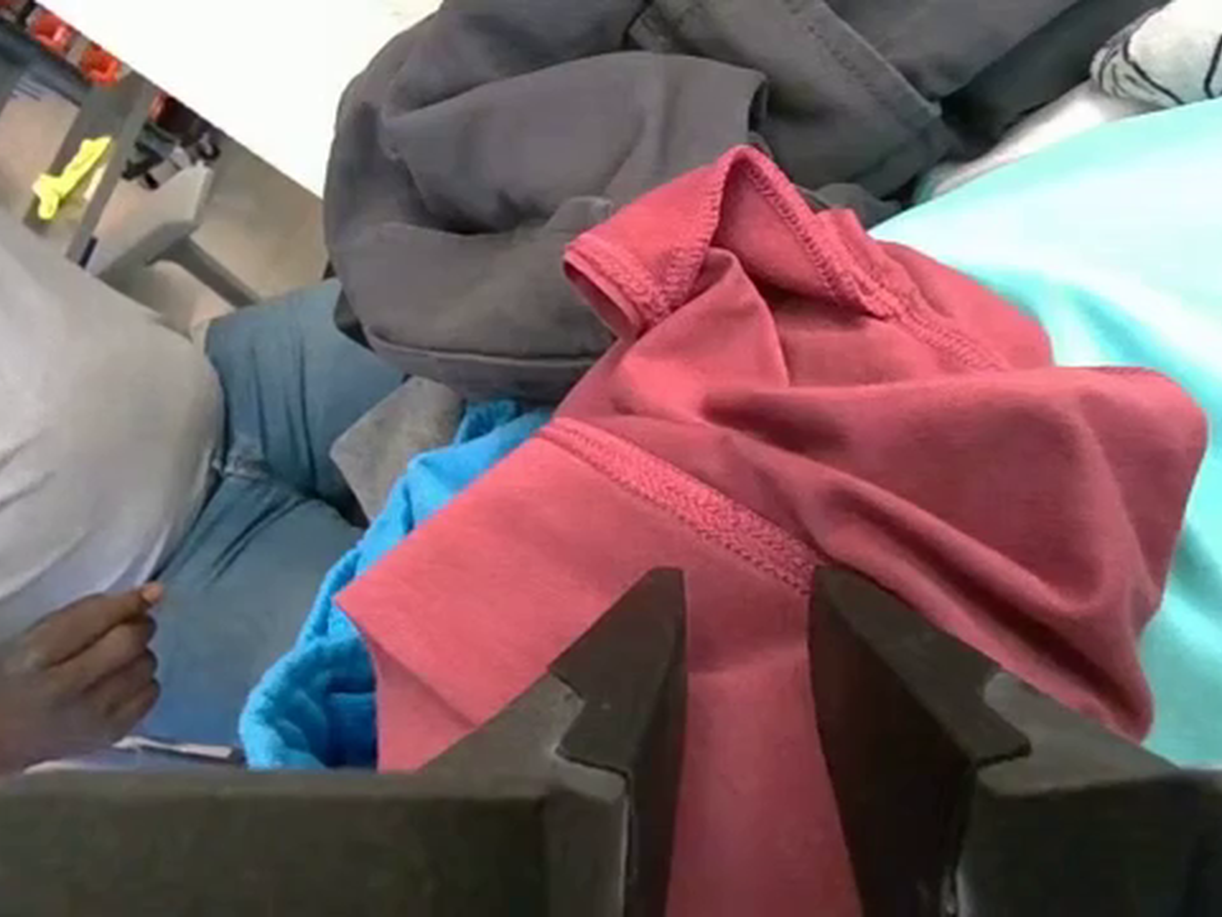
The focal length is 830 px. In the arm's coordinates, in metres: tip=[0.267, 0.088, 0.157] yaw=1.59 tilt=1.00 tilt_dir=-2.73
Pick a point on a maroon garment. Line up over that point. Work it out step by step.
Maroon garment: at (831, 416)
Where the gripper would land: (736, 602)
Offset right in the image ≈ 0.015 m
Offset up in the image ≈ 0.024 m
Image right, in the arm's axes = (cos(yaw), sin(yaw)) = (cos(1.59), sin(1.59)) = (-0.019, 1.000)
Image up, in the arm's axes = (-sin(yaw), cos(yaw)) = (-1.000, -0.019)
Move = offset right * image right + offset up * image up = 0.015 * (-0.019, 1.000) + 0.024 * (-1.000, -0.019) = (-0.024, 0.015) m
Target = tip + move = (0.267, 0.088) + (-0.024, 0.015) = (0.243, 0.103) m
Distance to move = sqrt((-0.024)^2 + 0.015^2) = 0.028 m
Lined up before the move (within 0.02 m)? 0.028 >= 0.02, so no
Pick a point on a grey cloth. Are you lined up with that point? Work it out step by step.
Grey cloth: at (535, 105)
Where the gripper would land: (736, 602)
Offset right in the image ≈ -0.062 m
Offset up in the image ≈ 0.164 m
Image right, in the arm's axes = (cos(yaw), sin(yaw)) = (cos(1.59), sin(1.59)) = (-0.019, 1.000)
Image up, in the arm's axes = (-sin(yaw), cos(yaw)) = (-1.000, -0.019)
Move = offset right * image right + offset up * image up = -0.062 * (-0.019, 1.000) + 0.164 * (-1.000, -0.019) = (-0.163, -0.065) m
Target = tip + move = (0.267, 0.088) + (-0.163, -0.065) = (0.104, 0.023) m
Distance to move = sqrt((-0.163)^2 + (-0.065)^2) = 0.175 m
Lined up (within 0.02 m)? 0.175 >= 0.02, so no
